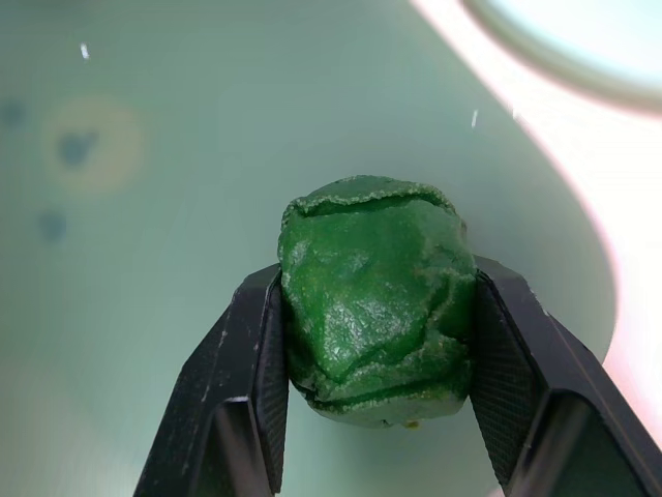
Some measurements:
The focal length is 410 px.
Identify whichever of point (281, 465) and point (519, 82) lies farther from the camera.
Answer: Point (519, 82)
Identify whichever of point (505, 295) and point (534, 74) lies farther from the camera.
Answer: Point (534, 74)
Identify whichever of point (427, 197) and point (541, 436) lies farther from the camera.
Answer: Point (427, 197)
